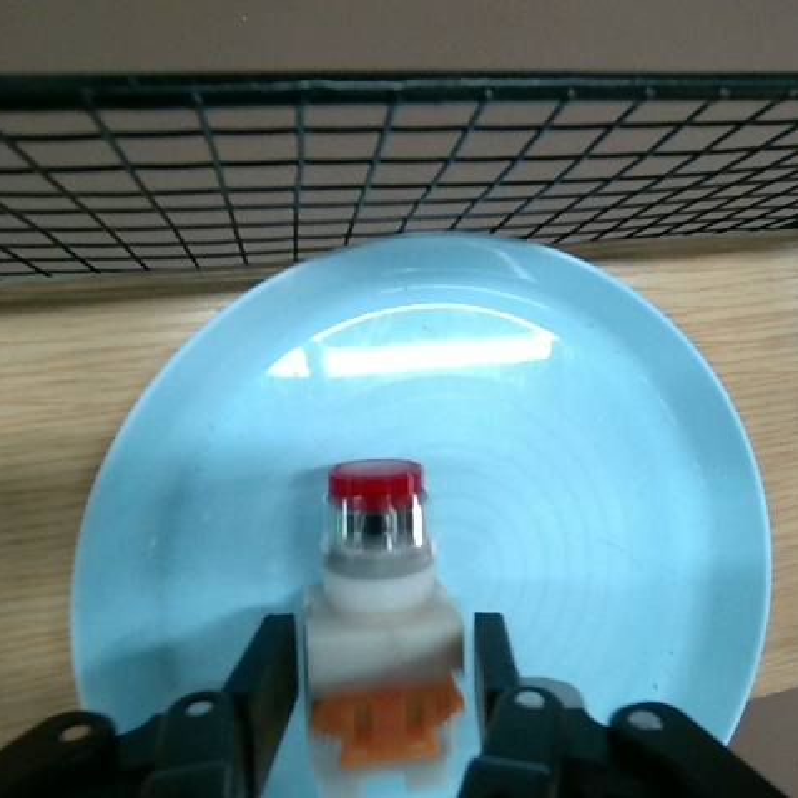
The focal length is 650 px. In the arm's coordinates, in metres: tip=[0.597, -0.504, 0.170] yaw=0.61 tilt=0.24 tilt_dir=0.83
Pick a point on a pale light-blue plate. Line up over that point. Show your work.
Pale light-blue plate: pixel (587, 449)
Going straight down, the gripper lands at: (385, 649)
Error right in the image ≈ 0.079 m
Error up in the image ≈ 0.043 m
Image right, in the arm's axes = (cos(yaw), sin(yaw)) = (cos(0.61), sin(0.61)) = (0.820, 0.573)
Image up, in the arm's axes = (-sin(yaw), cos(yaw)) = (-0.573, 0.820)
Move = error right × image right + error up × image up = 0.079 × (0.820, 0.573) + 0.043 × (-0.573, 0.820) = (0.040, 0.081) m
New position = tip + move = (0.597, -0.504) + (0.040, 0.081) = (0.637, -0.423) m
Length of the move = √(0.040² + 0.081²) = 0.090 m
Already lined up (within 0.02 m)? 0.090 ≥ 0.02, so no
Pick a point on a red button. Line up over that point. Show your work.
Red button: pixel (376, 574)
Going straight down, the gripper lands at: (385, 649)
Error right in the image ≈ -0.001 m
Error up in the image ≈ 0.021 m
Image right, in the arm's axes = (cos(yaw), sin(yaw)) = (cos(0.61), sin(0.61)) = (0.820, 0.573)
Image up, in the arm's axes = (-sin(yaw), cos(yaw)) = (-0.573, 0.820)
Move = error right × image right + error up × image up = -0.001 × (0.820, 0.573) + 0.021 × (-0.573, 0.820) = (-0.013, 0.017) m
New position = tip + move = (0.597, -0.504) + (-0.013, 0.017) = (0.584, -0.487) m
Length of the move = √((-0.013)² + 0.017²) = 0.021 m
Already lined up (within 0.02 m)? 0.021 ≥ 0.02, so no
